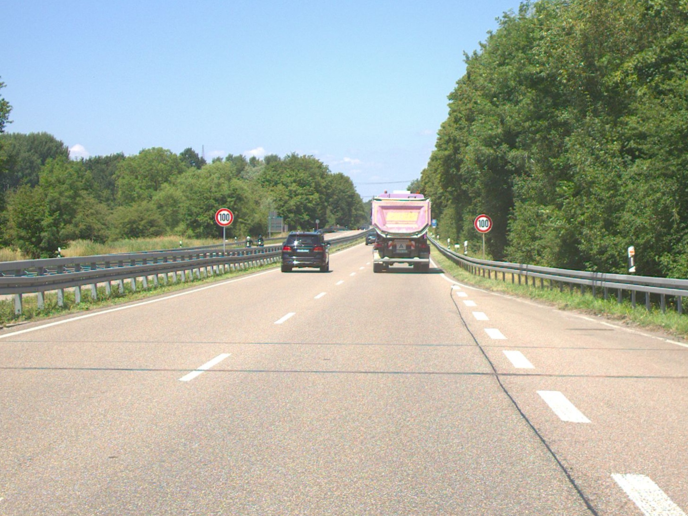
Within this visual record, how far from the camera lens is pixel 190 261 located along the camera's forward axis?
53358 mm

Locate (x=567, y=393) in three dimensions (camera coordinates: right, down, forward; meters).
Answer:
(2.31, 1.39, 16.58)

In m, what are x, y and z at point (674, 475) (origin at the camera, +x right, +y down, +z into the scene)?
(2.22, 1.45, 10.78)

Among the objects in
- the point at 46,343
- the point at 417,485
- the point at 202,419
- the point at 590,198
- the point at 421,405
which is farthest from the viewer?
the point at 590,198

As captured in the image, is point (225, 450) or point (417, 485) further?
point (225, 450)

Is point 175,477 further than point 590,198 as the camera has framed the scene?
No

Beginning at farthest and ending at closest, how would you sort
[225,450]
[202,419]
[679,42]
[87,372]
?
[679,42] → [87,372] → [202,419] → [225,450]

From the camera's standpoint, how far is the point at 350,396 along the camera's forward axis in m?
16.0

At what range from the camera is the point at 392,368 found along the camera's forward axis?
19.5 metres

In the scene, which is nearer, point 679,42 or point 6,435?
point 6,435

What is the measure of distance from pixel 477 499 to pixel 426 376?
878 cm

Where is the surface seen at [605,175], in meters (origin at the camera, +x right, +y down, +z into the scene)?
(6.01, -1.90, 36.97)

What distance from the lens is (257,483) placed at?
10143mm

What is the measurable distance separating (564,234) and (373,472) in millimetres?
39975

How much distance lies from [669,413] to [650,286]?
19.7m

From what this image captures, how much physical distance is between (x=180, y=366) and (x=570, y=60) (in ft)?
76.8

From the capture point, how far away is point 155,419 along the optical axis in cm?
1381

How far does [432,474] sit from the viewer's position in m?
10.6

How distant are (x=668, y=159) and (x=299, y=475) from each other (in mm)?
29577

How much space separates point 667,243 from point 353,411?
21106mm

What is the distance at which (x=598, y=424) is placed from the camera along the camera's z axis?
13.7 m

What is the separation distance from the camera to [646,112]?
41.2m

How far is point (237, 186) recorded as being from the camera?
66.7 m
